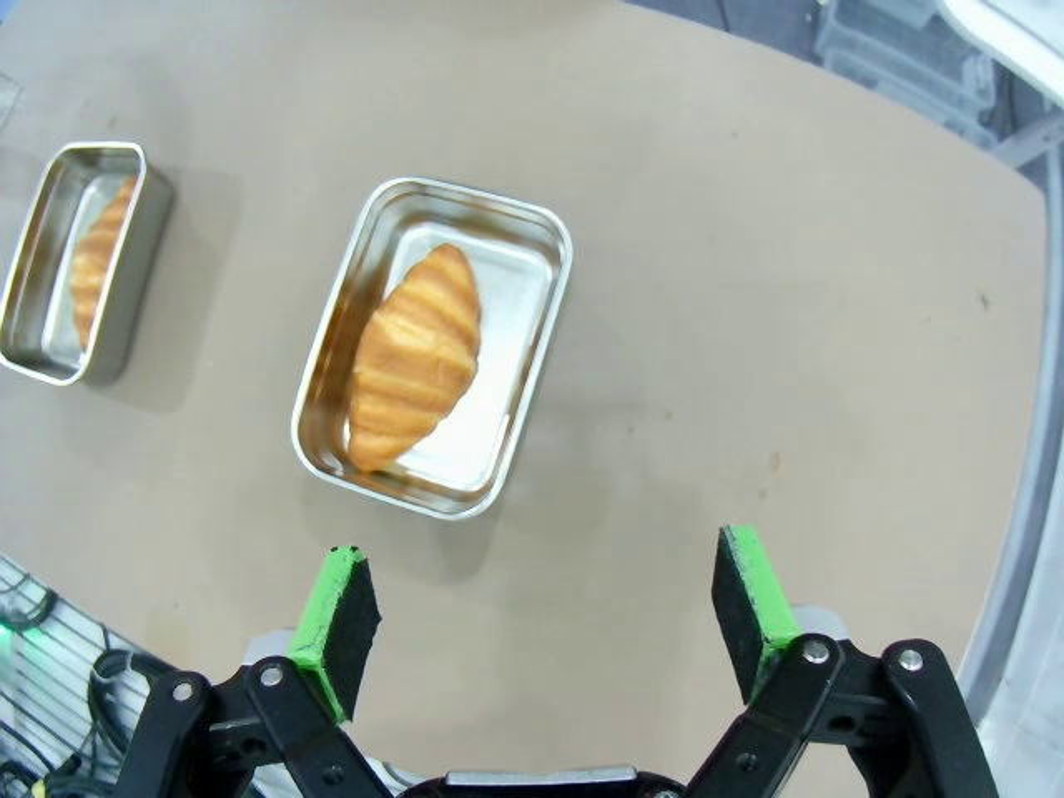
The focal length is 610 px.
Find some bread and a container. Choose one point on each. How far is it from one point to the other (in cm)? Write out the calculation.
Bread: pixel (416, 358), depth ≈ 33.7 cm
Container: pixel (516, 241), depth ≈ 38.2 cm
Offset across the image ≈ 9.7 cm
Depth offset = 38.2 - 33.7 = 4.5 cm
Distance = √(offset across the image² + depth offset²) = √(9.7² + 4.5²) = 10.7 cm
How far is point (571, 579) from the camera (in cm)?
37.7
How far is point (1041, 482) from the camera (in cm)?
123.8
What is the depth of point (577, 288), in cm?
38.4
